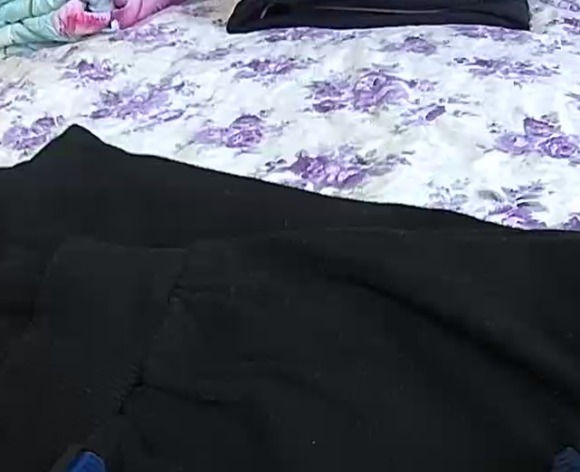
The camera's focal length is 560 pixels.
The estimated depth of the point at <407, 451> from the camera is 12 centimeters.
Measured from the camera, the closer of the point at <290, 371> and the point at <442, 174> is the point at <290, 371>.
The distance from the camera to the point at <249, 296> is 15 centimeters.
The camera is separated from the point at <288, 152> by 28 centimeters.
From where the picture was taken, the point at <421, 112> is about 29 centimeters away.
